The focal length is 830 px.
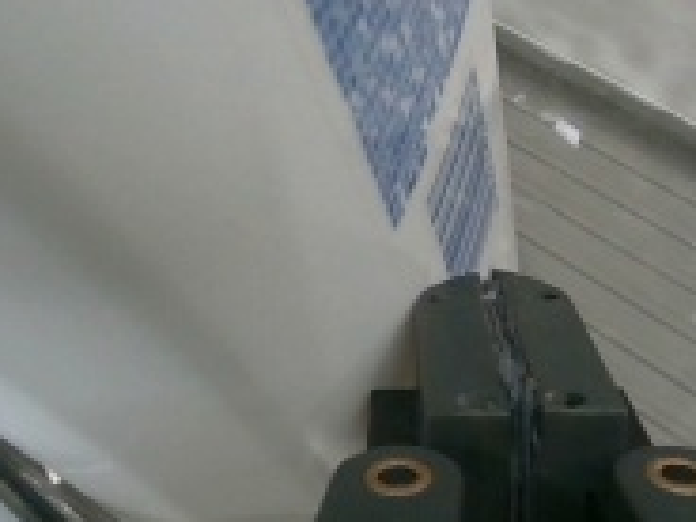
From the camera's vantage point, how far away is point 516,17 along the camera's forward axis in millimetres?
215

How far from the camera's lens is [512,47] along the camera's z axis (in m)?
0.217

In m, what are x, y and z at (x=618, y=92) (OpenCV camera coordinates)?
(0.068, -0.042, 0.204)

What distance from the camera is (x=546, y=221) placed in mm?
188

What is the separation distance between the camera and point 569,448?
7.7 centimetres

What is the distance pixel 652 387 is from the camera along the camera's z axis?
164 mm

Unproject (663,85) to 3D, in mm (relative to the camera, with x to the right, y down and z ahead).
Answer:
(77, -43, 195)

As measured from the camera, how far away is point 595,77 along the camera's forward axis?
0.679 ft

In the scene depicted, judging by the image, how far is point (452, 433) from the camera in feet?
0.260

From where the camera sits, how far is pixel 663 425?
159mm

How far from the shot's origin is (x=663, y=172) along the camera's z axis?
7.49 inches
